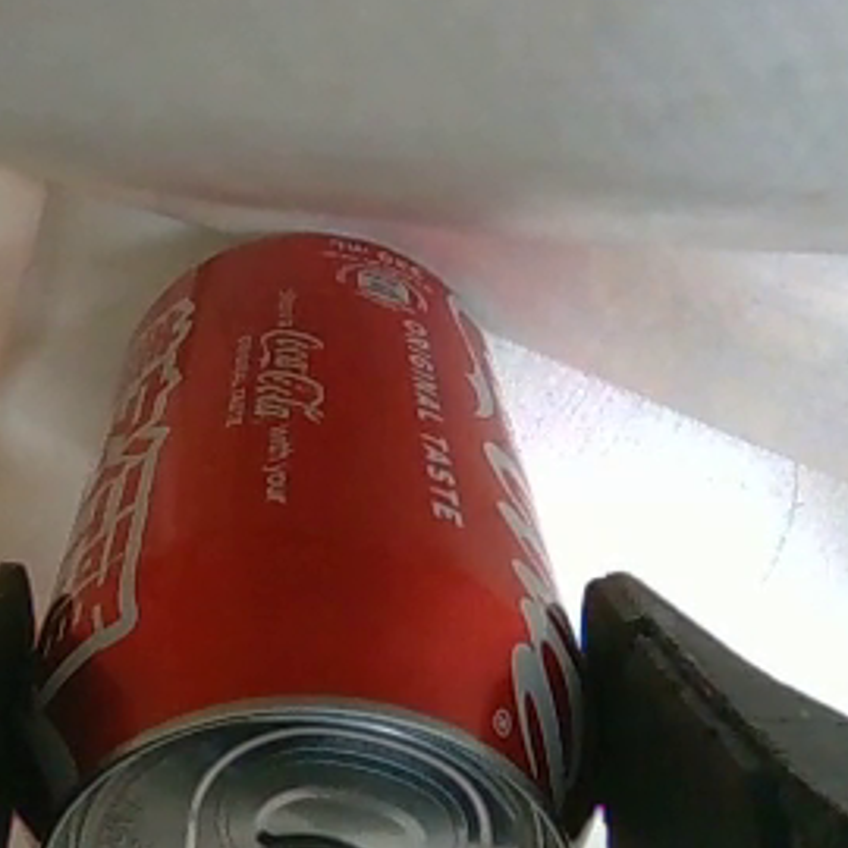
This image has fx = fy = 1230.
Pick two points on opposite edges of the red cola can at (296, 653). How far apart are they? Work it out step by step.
Actual size ~ 5.4 cm
Opposite edges: (42, 653), (573, 653)
Apparent size = 573 - 42 = 531 px
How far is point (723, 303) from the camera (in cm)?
20.7
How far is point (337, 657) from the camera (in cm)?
10.8
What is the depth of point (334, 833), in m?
0.109
